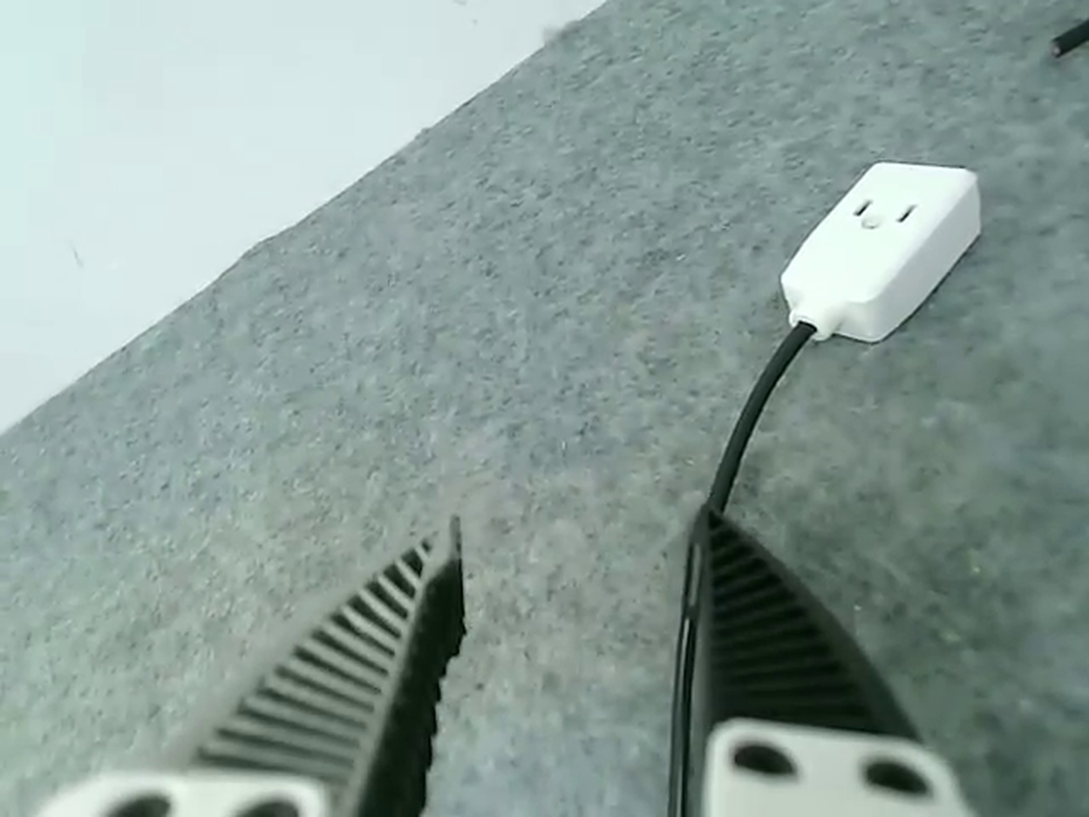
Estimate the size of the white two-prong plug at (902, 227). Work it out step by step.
Real span ≈ 5.2 cm
Edge pixels: (814, 326), (955, 169)
Span in the image = sqrt((955 - 814)^2 + (326 - 169)^2) = 211 px
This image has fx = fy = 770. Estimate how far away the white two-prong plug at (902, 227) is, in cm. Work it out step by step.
Depth = focal length * real span / span in the image = 770 * 5.2 / 211 = 19.0 cm
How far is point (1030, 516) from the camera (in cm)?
16.4
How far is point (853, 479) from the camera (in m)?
0.185
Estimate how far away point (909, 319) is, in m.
0.201
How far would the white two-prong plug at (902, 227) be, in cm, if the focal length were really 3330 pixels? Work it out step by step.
Depth = focal length * real span / span in the image = 3330 * 5.2 / 211 = 82.1 cm
